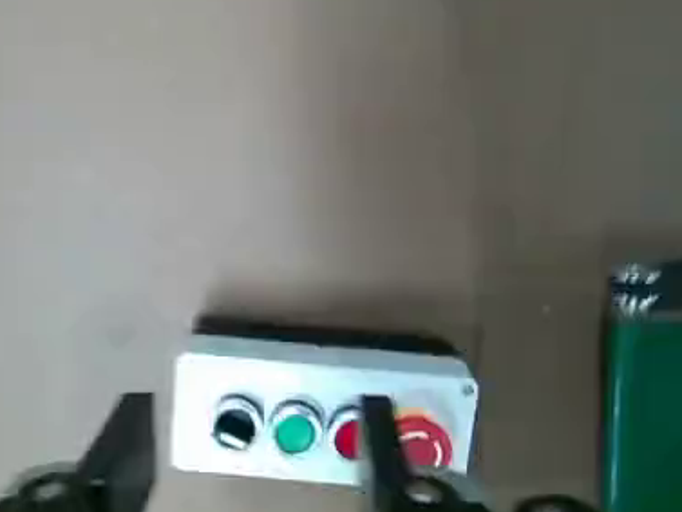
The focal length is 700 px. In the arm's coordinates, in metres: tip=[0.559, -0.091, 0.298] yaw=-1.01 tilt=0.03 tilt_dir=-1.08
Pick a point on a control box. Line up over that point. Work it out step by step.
Control box: at (266, 393)
Where the gripper would land: (275, 220)
Error right in the image ≈ -0.005 m
Error up in the image ≈ -0.088 m
Image right, in the arm's axes = (cos(yaw), sin(yaw)) = (cos(-1.01), sin(-1.01)) = (0.532, -0.847)
Image up, in the arm's axes = (-sin(yaw), cos(yaw)) = (0.847, 0.532)
Move = error right × image right + error up × image up = -0.005 × (0.532, -0.847) + (-0.088) × (0.847, 0.532) = (-0.077, -0.043) m
New position = tip + move = (0.559, -0.091) + (-0.077, -0.043) = (0.482, -0.134) m
Distance to move = √((-0.077)² + (-0.043)²) = 0.088 m
Lined up to begin with (within 0.02 m)? 0.088 ≥ 0.02, so no
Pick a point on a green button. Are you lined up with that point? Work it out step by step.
Green button: at (295, 433)
Where the gripper would land: (275, 220)
Error right in the image ≈ 0.012 m
Error up in the image ≈ -0.108 m
Image right, in the arm's axes = (cos(yaw), sin(yaw)) = (cos(-1.01), sin(-1.01)) = (0.532, -0.847)
Image up, in the arm's axes = (-sin(yaw), cos(yaw)) = (0.847, 0.532)
Move = error right × image right + error up × image up = 0.012 × (0.532, -0.847) + (-0.108) × (0.847, 0.532) = (-0.085, -0.068) m
New position = tip + move = (0.559, -0.091) + (-0.085, -0.068) = (0.474, -0.159) m
Distance to move = √((-0.085)² + (-0.068)²) = 0.109 m
Lined up (within 0.02 m)? 0.109 ≥ 0.02, so no
